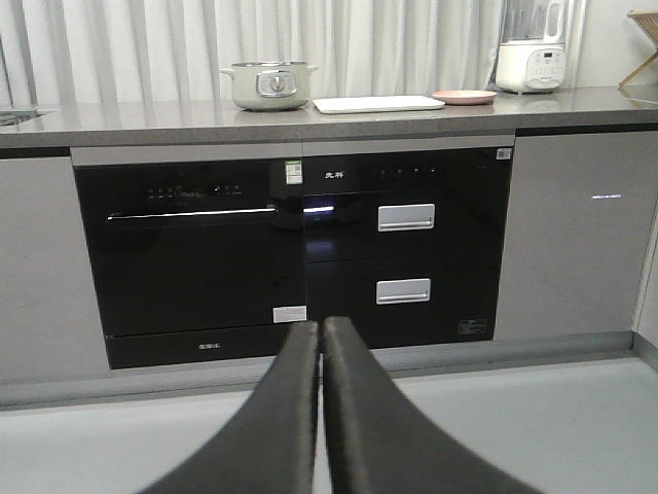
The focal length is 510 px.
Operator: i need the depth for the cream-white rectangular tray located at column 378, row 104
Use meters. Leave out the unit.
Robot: 1.59
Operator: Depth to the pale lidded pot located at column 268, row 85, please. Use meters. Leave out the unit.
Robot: 1.49
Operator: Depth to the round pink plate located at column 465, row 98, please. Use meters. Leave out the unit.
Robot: 1.57
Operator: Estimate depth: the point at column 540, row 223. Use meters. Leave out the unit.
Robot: 1.51
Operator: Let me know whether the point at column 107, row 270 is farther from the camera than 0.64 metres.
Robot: yes
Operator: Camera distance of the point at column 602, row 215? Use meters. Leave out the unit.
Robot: 1.52
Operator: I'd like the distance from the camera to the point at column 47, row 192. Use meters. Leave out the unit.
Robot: 1.32
